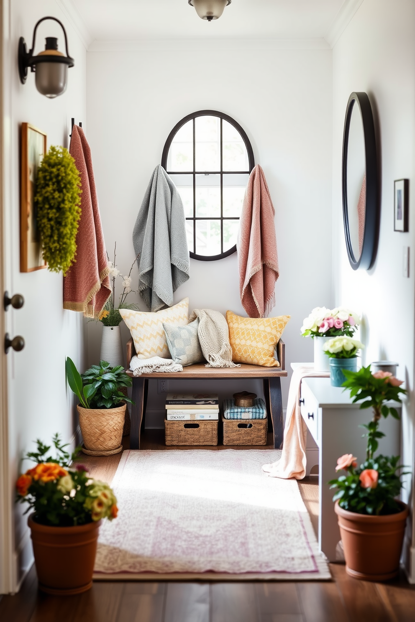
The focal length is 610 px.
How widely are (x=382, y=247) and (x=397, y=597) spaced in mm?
1460

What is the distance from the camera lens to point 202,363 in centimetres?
411

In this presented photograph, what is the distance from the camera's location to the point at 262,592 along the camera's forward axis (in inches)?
88.7

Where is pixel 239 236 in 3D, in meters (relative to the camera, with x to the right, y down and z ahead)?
(0.22, -0.51, 4.21)

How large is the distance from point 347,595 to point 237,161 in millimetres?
2961

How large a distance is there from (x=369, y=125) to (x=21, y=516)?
7.59ft

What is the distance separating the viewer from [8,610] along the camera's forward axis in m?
2.13

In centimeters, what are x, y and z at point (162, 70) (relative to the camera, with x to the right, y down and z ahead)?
(-30, -165, 421)

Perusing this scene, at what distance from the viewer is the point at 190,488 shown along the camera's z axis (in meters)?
3.22

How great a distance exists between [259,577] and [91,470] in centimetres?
144

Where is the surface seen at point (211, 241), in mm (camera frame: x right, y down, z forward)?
(31, -494, 4363)

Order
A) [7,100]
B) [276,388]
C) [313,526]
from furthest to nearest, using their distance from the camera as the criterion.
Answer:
[276,388] → [313,526] → [7,100]

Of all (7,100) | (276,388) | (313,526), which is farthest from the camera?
(276,388)

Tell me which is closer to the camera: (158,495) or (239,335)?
(158,495)

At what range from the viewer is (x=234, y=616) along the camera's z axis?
2102 millimetres

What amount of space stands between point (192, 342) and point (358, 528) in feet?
6.51

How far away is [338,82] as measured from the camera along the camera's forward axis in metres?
4.02

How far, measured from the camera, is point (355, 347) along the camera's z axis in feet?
9.32

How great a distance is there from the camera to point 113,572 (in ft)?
7.81

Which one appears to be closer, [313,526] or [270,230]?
[313,526]

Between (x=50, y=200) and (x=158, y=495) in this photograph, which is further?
(x=158, y=495)

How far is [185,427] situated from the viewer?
3.98 m

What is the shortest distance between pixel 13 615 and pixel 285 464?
171cm
